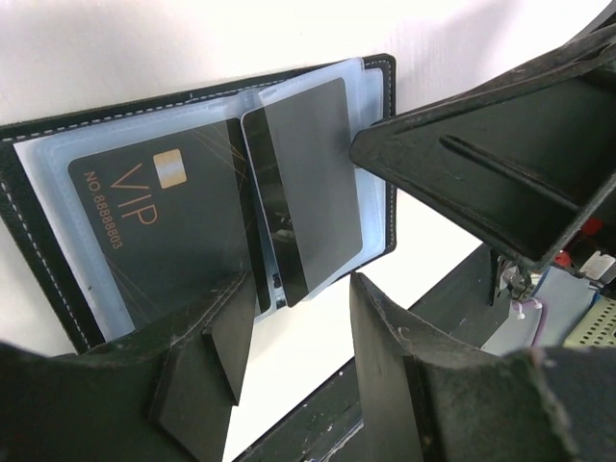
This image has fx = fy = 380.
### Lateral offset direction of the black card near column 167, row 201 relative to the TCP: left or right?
left

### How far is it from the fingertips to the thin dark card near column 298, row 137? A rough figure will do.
approx. 54 mm

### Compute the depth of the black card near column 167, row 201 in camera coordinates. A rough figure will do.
approx. 121 mm

